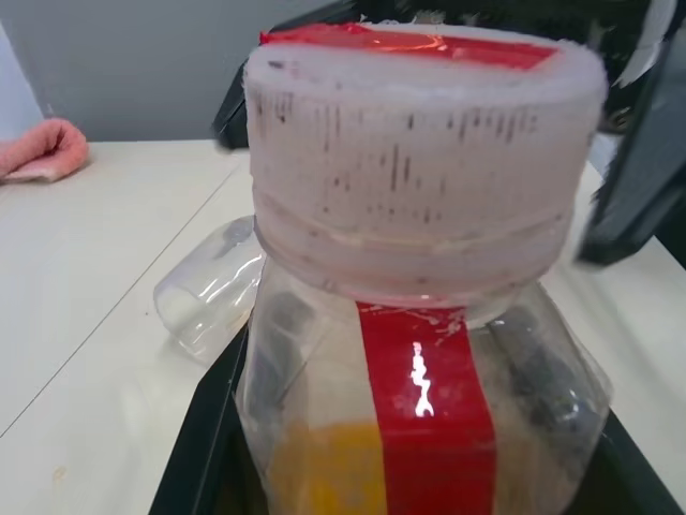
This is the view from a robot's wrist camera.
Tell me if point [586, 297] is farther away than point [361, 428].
Yes
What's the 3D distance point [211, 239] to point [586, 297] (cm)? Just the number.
24.6
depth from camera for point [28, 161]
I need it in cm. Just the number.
54.8
